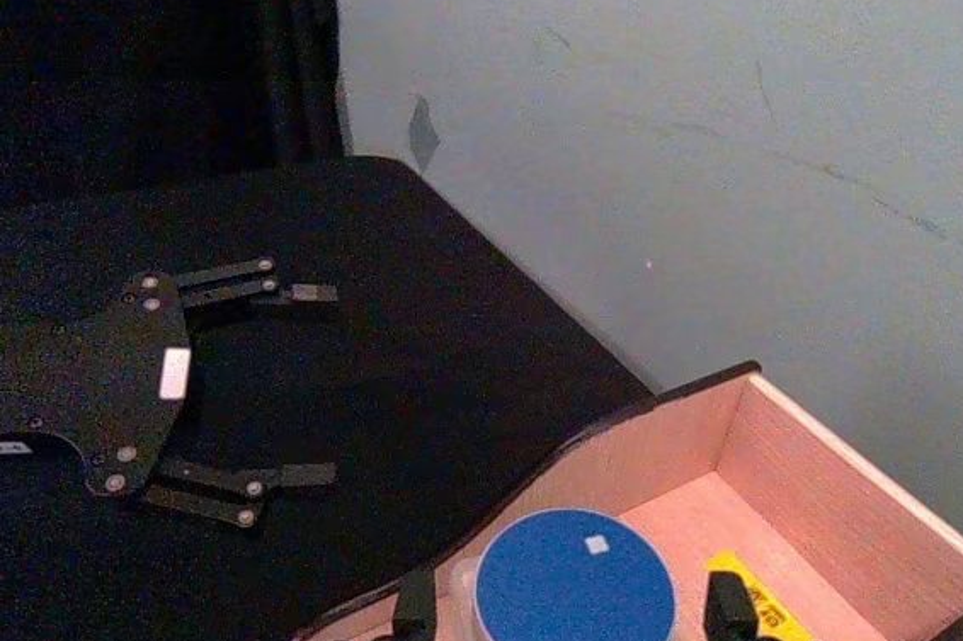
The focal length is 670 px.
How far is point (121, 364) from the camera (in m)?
0.23
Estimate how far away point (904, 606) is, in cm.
22.0
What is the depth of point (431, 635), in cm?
15.1
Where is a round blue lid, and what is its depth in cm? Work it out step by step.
Position in the image: (572, 599)
Edges: (480, 566), (670, 630)
Size in pixels = √((670 − 480)² + (630 − 566)²) = 200 px
True size ≈ 4.6 cm
Depth = focal length × true size / size in pixels = 670 × 4.6 / 200 = 15.4 cm
